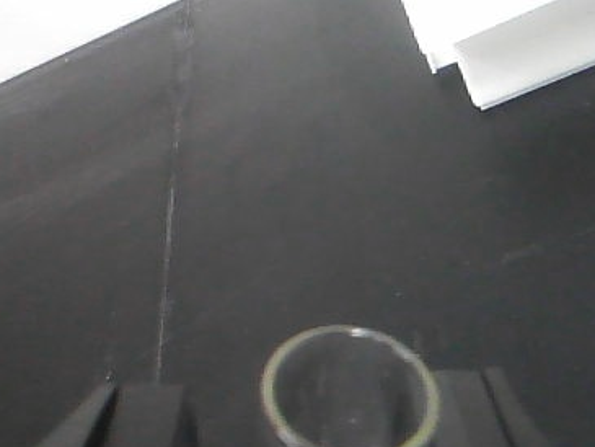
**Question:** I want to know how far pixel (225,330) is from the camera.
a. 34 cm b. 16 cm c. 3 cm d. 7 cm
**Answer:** a

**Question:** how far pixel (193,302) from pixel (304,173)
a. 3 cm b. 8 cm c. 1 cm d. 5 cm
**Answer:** b

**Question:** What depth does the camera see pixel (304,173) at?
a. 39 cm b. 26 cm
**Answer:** a

